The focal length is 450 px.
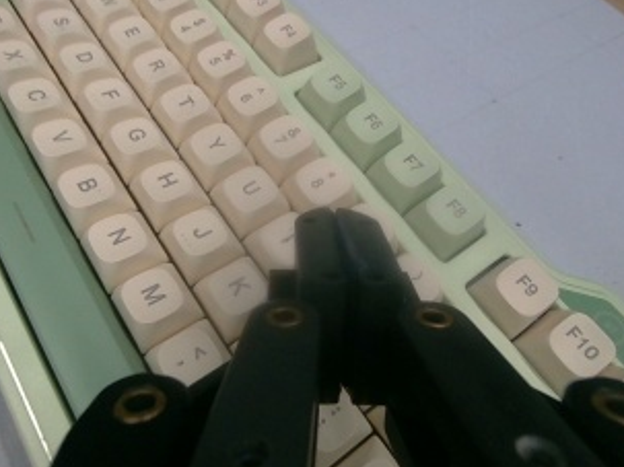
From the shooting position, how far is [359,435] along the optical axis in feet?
0.33

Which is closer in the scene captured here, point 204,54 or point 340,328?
point 340,328

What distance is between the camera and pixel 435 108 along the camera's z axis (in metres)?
0.21

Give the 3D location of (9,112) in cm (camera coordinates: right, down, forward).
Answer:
(-9.4, -3.8, 13.4)

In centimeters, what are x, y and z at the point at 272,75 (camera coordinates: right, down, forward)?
(-1.4, -5.6, 15.8)

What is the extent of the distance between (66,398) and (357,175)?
98 mm

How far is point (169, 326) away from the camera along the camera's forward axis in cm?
10.6

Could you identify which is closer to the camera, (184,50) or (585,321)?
(585,321)

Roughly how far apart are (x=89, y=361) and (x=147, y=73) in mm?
93

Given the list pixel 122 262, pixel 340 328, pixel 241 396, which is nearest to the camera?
pixel 241 396

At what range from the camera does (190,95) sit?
141mm

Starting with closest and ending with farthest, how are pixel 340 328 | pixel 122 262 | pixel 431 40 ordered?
pixel 340 328 < pixel 122 262 < pixel 431 40

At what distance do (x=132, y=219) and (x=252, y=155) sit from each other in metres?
0.04

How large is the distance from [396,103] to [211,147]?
0.350 feet

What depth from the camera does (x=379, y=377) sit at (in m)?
0.08

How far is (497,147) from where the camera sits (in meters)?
0.21

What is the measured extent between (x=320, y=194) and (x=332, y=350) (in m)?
0.06

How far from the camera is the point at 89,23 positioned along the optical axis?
6.16 inches

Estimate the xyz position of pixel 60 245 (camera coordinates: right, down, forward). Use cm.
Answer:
(-6.4, 0.3, 11.2)

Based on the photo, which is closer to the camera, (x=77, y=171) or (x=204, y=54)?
(x=77, y=171)

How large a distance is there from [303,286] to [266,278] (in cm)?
4.2

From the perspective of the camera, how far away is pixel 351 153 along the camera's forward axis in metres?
0.14

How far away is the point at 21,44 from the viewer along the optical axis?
14.1 cm
